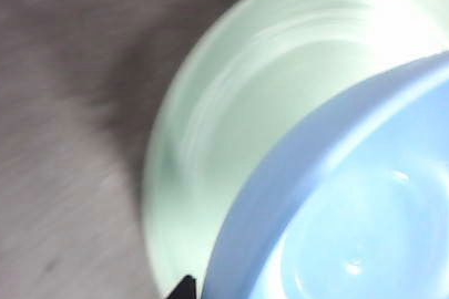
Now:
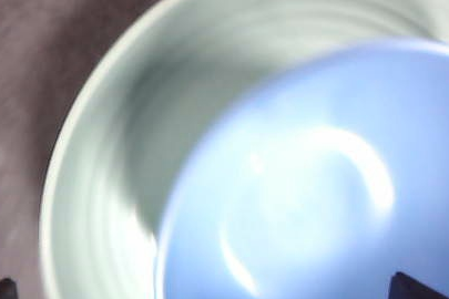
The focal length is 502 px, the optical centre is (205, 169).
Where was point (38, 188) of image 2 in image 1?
[140, 137]
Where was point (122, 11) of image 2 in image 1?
[222, 4]
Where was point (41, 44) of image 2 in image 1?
[160, 22]
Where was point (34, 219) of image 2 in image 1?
[134, 163]
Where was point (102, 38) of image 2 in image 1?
[205, 22]
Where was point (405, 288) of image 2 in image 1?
on the gripper
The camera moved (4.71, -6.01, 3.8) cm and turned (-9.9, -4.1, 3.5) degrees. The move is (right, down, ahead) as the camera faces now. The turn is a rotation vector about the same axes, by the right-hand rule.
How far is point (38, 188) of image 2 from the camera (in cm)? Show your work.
Same point in image 1: (140, 137)
Lens distortion: small
Without the rotation = (140, 137) rotated by (9.9, 4.1, -3.5) degrees = (171, 52)
Disparity in y = 52 - 188 = -136 px
Pixels from centre = 52 - 169 = -117 px
Depth = (focal length · move down - pixels from centre · move ahead) / disparity = (502 · (-6.01) - (-117) · 3.8) / (-136) = (-3017.02 - (-444.6)) / (-136) = -2572.42 / (-136) = 18.9 cm
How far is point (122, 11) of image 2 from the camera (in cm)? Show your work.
Same point in image 1: (222, 4)
Lens distortion: small
Without the rotation = (222, 4) rotated by (9.9, 4.1, -3.5) degrees = (247, -102)
Disparity in x = 247 - 122 = 125 px
Pixels from centre = 247 - 205 = 42 px
Depth = (focal length · move right - pixels from centre · move ahead) / disparity = (502 · 4.71 - 42 · 3.8) / 125 = (2364.42 - 159.6) / 125 = 2204.82 / 125 = 17.6 cm
